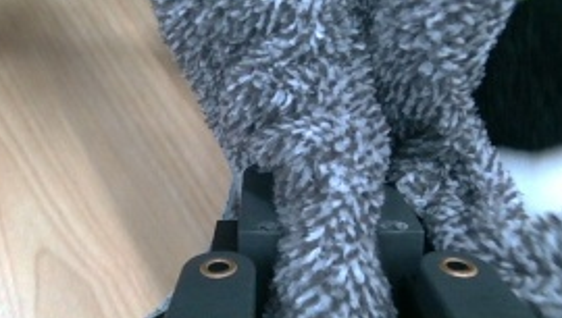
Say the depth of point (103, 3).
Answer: approximately 22.1 centimeters
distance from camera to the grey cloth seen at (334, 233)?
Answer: approximately 7.5 centimeters
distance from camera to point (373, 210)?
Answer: approximately 8.0 centimeters
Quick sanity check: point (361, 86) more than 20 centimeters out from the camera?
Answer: no
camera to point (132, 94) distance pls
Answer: approximately 19.7 centimeters
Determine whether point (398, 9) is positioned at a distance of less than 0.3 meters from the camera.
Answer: yes
